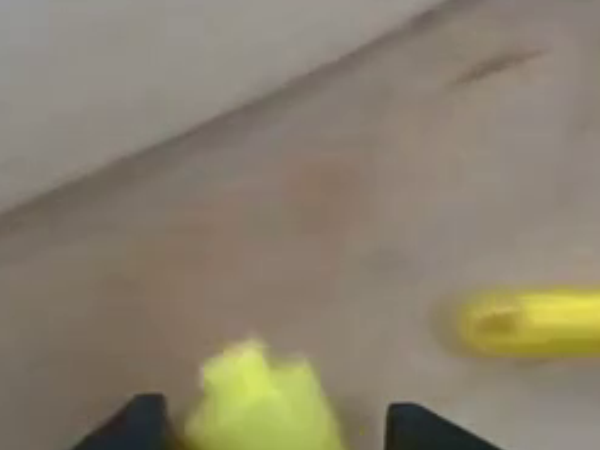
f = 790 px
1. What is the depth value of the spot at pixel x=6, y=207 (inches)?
approximately 4.1 inches
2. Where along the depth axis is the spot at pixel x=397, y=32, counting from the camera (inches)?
approximately 4.8 inches
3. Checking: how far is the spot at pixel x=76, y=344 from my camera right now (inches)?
approximately 4.1 inches
